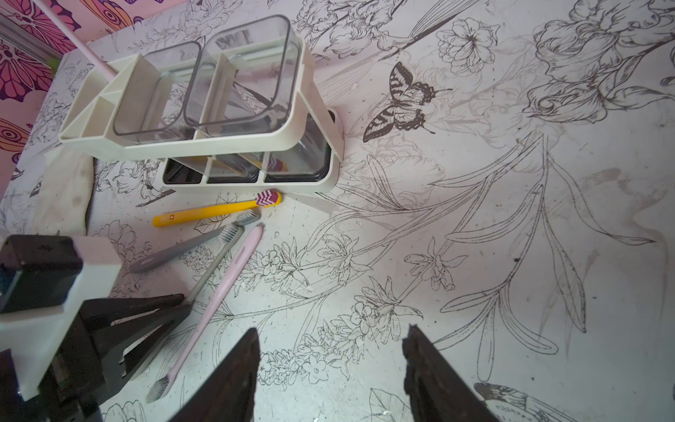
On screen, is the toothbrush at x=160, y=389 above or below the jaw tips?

Below

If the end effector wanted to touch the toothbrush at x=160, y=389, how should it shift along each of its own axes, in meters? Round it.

left 0.17 / down 0.17 / forward 0.07

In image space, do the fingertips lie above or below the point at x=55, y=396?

Above

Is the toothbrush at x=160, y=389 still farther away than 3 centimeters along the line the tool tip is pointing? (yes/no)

Yes

